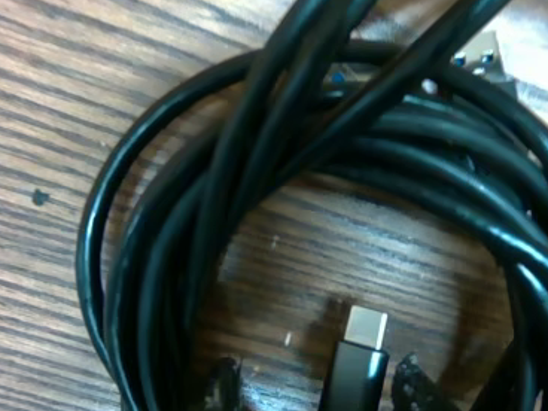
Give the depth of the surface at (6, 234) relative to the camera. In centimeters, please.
11.3
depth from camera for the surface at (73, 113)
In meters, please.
0.110
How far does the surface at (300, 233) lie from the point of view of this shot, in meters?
0.109
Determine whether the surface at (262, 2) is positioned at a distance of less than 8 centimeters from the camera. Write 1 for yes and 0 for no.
0
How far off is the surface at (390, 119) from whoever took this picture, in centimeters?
8.7
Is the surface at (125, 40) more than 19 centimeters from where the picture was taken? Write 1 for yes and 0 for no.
0
